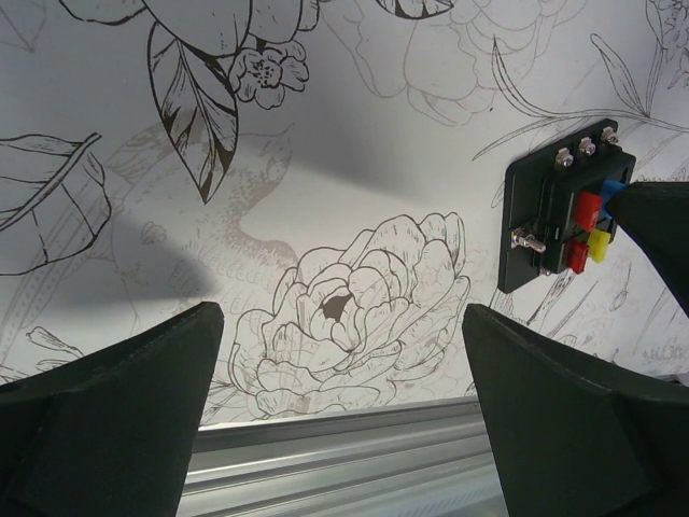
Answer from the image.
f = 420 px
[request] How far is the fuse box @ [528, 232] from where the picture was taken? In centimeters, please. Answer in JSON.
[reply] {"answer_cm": 22.2}
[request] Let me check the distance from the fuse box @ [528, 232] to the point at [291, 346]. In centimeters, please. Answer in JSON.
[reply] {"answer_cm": 13.6}
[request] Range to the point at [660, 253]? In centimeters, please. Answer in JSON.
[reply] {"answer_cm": 18.9}
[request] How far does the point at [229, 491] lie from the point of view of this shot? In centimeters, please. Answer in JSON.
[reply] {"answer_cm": 23.2}
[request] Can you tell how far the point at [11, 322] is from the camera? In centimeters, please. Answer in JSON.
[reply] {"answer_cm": 13.1}
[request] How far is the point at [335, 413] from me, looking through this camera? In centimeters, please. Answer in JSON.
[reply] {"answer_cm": 24.1}
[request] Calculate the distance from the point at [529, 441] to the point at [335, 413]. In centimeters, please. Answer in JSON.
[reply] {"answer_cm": 16.0}
